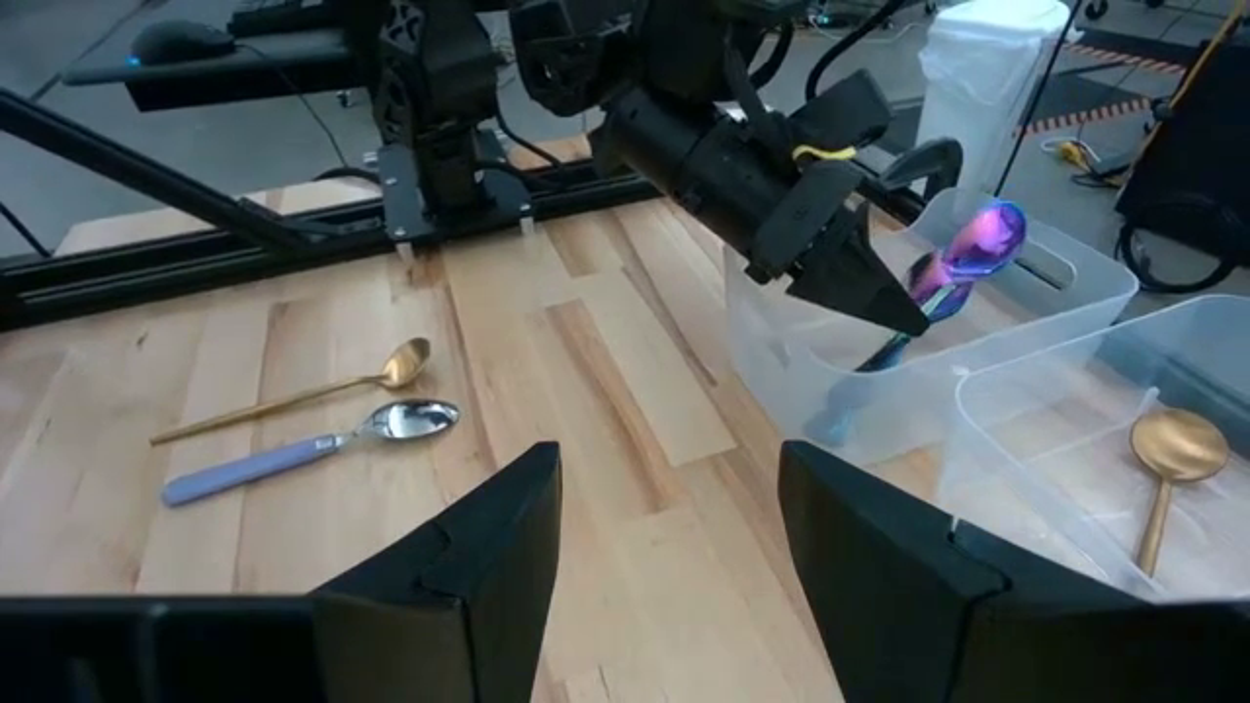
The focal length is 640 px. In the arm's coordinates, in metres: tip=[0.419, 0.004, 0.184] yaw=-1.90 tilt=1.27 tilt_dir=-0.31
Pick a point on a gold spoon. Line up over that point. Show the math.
Gold spoon: pixel (405, 362)
Where the gripper would land: below the image
Offset right in the image ≈ -0.160 m
Offset up in the image ≈ 0.248 m
Image right, in the arm's axes = (cos(yaw), sin(yaw)) = (cos(-1.90), sin(-1.90)) = (-0.323, -0.946)
Image up, in the arm's axes = (-sin(yaw), cos(yaw)) = (0.946, -0.323)
Move = offset right × image right + offset up × image up = -0.160 × (-0.323, -0.946) + 0.248 × (0.946, -0.323) = (0.286, 0.071) m
Target = tip + move = (0.419, 0.004) + (0.286, 0.071) = (0.705, 0.075) m
Length of the move = √(0.286² + 0.071²) = 0.295 m
Already lined up (within 0.02 m)? 0.295 ≥ 0.02, so no
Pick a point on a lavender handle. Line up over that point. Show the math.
Lavender handle: pixel (192, 487)
Where the gripper would land: below the image
Offset right in the image ≈ -0.258 m
Offset up in the image ≈ 0.156 m
Image right, in the arm's axes = (cos(yaw), sin(yaw)) = (cos(-1.90), sin(-1.90)) = (-0.323, -0.946)
Image up, in the arm's axes = (-sin(yaw), cos(yaw)) = (0.946, -0.323)
Move = offset right × image right + offset up × image up = -0.258 × (-0.323, -0.946) + 0.156 × (0.946, -0.323) = (0.231, 0.194) m
Target = tip + move = (0.419, 0.004) + (0.231, 0.194) = (0.650, 0.198) m
Length of the move = √(0.231² + 0.194²) = 0.302 m
Already lined up (within 0.02 m)? 0.302 ≥ 0.02, so no
